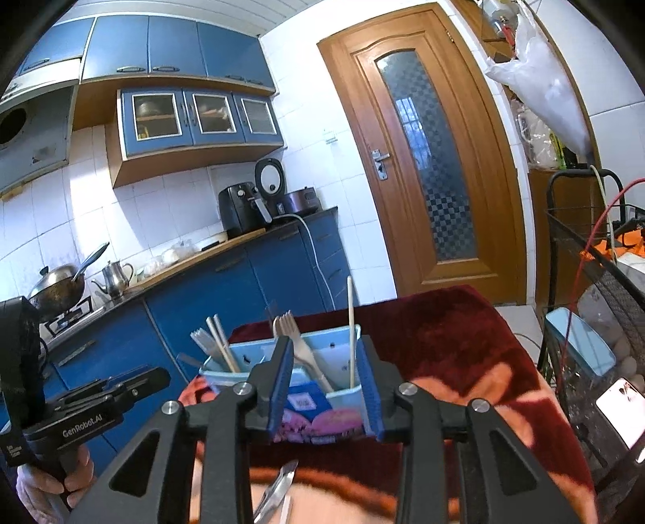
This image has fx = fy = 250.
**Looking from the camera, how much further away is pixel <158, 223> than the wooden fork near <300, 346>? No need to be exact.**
825 mm

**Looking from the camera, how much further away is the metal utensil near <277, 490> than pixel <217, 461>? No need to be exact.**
130 mm

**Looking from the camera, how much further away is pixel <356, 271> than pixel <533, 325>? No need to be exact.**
696 mm

